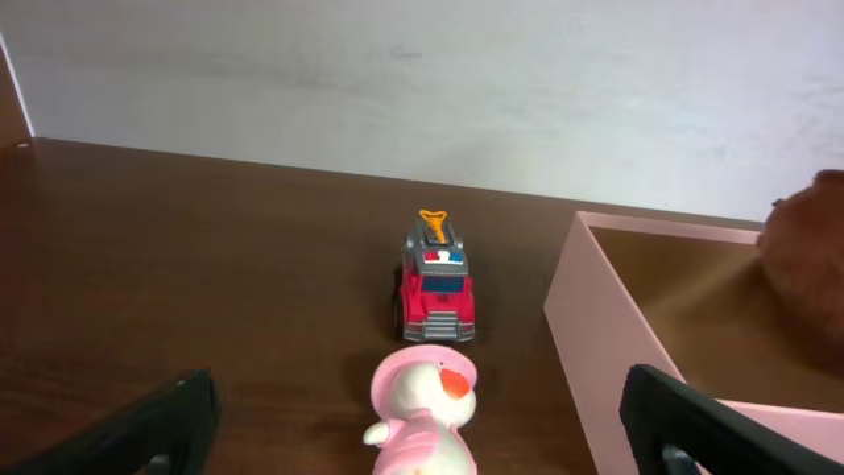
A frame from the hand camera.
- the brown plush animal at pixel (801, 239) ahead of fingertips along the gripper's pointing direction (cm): 18.2
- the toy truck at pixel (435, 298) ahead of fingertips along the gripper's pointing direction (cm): 19.6
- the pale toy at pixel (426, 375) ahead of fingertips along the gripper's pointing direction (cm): 12.0
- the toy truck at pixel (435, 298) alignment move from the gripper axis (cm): right: 1.0, down: 10.8
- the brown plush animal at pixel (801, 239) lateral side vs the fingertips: right
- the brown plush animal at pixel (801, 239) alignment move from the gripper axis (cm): right: 25.1, down: 5.2
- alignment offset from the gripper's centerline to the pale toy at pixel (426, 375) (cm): right: 0.3, down: 11.1
